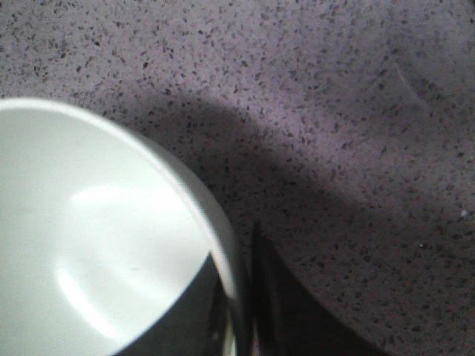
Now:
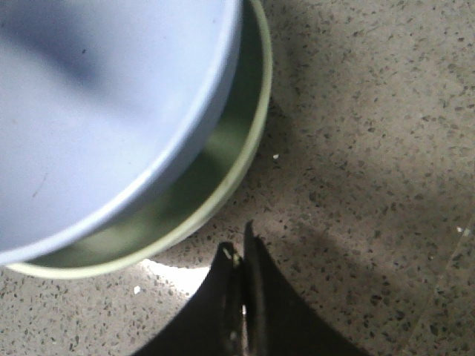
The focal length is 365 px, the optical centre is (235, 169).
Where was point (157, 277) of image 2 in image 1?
out of view
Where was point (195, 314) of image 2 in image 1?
on the gripper
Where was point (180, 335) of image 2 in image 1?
on the gripper
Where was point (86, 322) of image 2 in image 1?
out of view
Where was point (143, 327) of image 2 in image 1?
out of view
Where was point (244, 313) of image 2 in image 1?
on the gripper
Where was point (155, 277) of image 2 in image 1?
out of view
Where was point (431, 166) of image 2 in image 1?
[427, 296]
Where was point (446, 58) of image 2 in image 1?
[443, 176]
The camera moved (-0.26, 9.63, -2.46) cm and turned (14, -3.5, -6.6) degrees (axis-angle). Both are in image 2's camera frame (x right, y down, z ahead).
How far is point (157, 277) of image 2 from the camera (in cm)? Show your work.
In image 1: out of view, so can't triangulate
Depth ≈ 16.5 cm
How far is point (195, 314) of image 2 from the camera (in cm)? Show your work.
In image 1: it moves with the camera, so can't triangulate
Depth ≈ 7.5 cm
